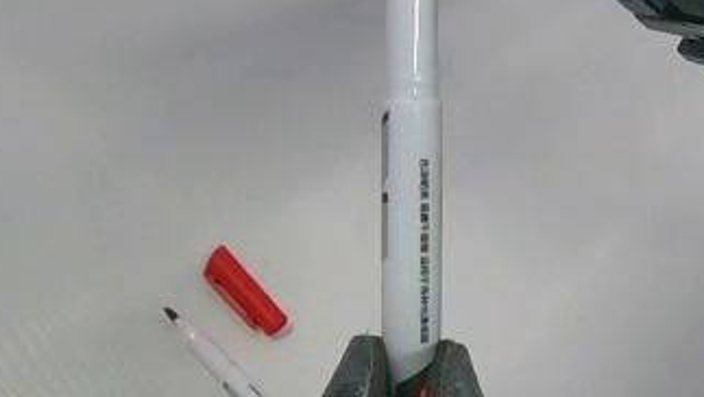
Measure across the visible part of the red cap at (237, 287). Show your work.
True size: about 4.2 cm
Opposite edges: (209, 256), (277, 332)
Apparent size = sqrt((277 - 209)^2 + (332 - 256)^2) = 102 px
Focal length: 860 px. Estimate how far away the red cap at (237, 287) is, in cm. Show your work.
Distance = focal length * true size / apparent size = 860 * 4.2 / 102 = 35.4 cm
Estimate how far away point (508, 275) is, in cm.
42.1
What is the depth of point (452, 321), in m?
0.39
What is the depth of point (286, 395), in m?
0.34
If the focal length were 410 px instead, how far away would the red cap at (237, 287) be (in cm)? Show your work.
Distance = focal length * true size / apparent size = 410 * 4.2 / 102 = 16.9 cm
